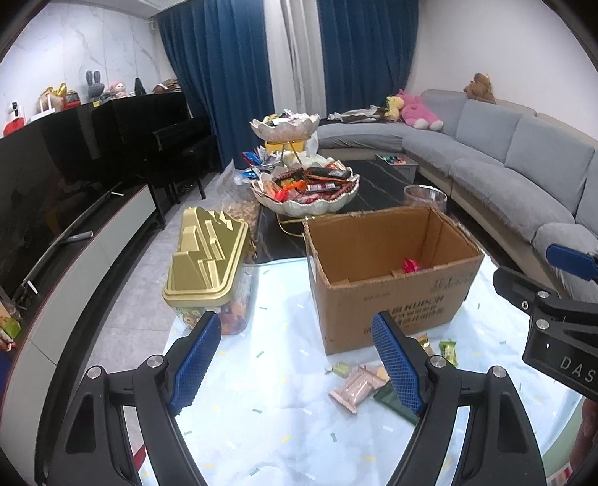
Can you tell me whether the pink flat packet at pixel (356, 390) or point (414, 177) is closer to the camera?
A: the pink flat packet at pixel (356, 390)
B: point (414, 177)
A: the pink flat packet at pixel (356, 390)
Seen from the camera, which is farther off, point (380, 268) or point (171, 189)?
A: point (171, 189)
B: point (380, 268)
A: point (171, 189)
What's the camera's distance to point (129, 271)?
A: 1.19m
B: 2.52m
A: 1.19m
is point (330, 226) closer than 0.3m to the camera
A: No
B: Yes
A: No
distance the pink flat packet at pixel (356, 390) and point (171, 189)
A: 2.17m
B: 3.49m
A: 2.17m
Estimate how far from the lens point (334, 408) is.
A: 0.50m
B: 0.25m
B: 0.25m
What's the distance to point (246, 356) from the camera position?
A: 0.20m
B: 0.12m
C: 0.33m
C: 0.33m
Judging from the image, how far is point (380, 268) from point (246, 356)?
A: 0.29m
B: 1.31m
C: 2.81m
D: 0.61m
A: 0.29m
